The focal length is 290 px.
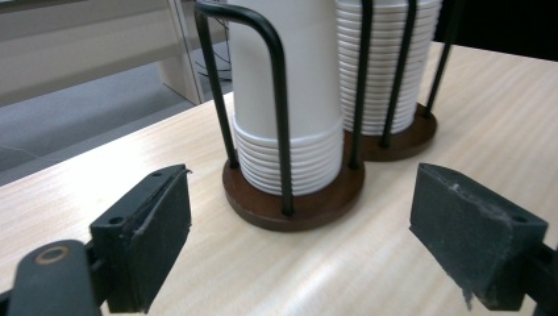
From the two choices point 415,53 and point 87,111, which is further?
point 87,111

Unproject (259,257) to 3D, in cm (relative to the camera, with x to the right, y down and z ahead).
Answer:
(-1.1, 5.9, 17.0)

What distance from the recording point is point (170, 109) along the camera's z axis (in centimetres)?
171.8

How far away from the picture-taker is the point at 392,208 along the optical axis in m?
0.192

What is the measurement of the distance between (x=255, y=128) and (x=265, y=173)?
0.031m

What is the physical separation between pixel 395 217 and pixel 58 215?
23.9cm

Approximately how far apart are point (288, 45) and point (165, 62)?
1897mm

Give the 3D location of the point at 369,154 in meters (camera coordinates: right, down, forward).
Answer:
(0.071, -0.003, 0.226)

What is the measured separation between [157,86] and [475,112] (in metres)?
2.073

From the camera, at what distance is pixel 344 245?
6.78 inches

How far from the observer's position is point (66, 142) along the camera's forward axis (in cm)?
152.9

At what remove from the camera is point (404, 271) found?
15.6 centimetres

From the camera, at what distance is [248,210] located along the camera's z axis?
0.184 meters

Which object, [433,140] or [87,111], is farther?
[87,111]

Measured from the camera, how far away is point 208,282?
6.28 inches

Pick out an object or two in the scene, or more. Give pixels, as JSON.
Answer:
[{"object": "wire holder", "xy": [280, 111]}]

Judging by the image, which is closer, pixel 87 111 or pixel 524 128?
pixel 524 128

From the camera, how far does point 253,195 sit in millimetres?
193
